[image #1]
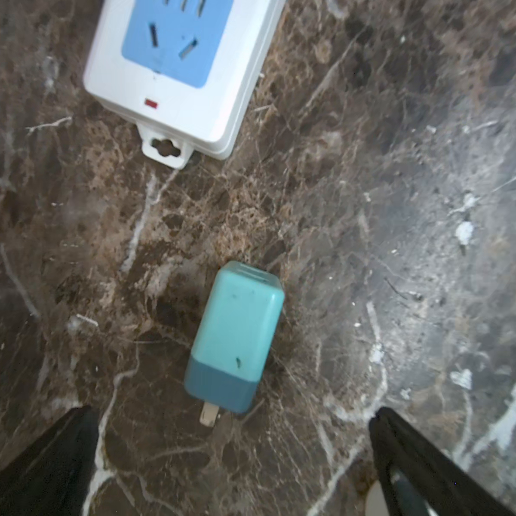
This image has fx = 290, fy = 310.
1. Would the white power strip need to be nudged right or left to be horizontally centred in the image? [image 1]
Right.
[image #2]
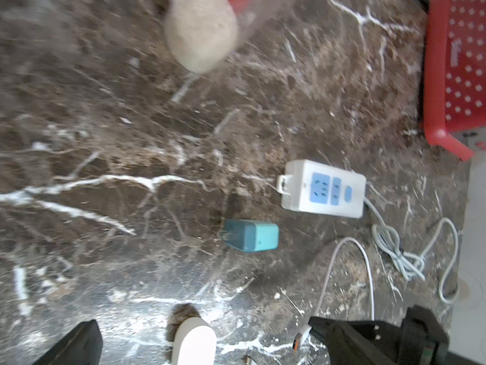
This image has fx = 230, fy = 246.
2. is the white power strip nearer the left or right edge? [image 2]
Right.
